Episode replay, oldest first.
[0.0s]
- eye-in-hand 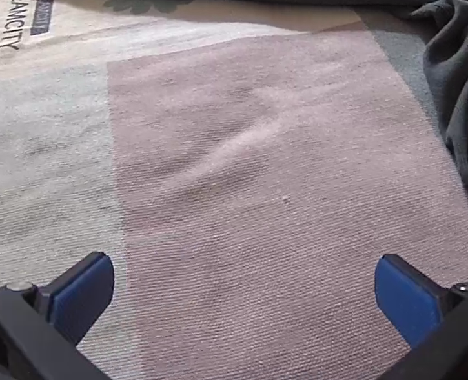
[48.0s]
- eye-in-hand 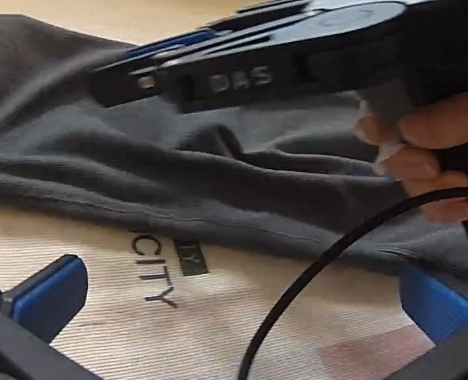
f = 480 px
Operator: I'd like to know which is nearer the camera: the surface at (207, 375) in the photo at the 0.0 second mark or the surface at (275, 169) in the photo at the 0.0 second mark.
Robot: the surface at (207, 375) in the photo at the 0.0 second mark
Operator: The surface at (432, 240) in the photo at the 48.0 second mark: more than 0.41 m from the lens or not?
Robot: no
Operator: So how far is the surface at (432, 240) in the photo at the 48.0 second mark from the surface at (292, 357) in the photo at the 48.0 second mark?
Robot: 0.120 m
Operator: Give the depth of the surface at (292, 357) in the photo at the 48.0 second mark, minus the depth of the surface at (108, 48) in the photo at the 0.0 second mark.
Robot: -0.085 m
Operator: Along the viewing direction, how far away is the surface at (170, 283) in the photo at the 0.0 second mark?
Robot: 0.200 m
